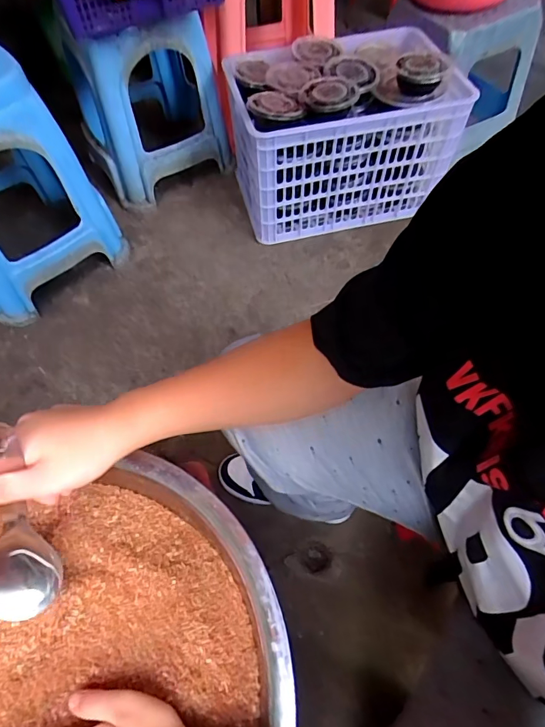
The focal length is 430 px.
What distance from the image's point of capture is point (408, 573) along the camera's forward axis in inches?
28.12

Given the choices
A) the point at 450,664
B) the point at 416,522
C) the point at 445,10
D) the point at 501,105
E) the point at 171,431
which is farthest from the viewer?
the point at 501,105

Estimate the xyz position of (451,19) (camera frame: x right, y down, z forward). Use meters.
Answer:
(0.456, -0.879, 1.139)

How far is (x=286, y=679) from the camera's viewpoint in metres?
0.35

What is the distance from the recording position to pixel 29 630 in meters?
0.38

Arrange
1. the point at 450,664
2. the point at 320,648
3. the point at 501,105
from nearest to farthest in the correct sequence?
the point at 450,664 < the point at 320,648 < the point at 501,105

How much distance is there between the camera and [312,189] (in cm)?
101.1

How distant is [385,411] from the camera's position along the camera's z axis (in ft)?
1.44

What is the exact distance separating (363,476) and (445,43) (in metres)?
1.18

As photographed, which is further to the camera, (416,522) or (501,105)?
(501,105)

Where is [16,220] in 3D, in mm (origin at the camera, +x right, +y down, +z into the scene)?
(-667, -370, 1110)

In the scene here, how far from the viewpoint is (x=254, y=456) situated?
0.46 metres

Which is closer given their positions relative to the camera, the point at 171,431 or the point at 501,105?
the point at 171,431

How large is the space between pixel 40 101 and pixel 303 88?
51.1 centimetres

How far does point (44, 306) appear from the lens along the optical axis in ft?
3.30

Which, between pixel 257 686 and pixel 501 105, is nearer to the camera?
pixel 257 686

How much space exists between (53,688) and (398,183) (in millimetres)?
1110

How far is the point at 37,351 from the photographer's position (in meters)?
0.95

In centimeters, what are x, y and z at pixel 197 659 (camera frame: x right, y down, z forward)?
(-6.2, 24.3, 35.3)

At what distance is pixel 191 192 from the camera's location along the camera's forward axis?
118.7 cm

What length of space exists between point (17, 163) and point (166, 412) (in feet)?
3.31

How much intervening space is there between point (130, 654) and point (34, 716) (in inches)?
3.60

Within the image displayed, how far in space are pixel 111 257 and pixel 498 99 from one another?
1199mm
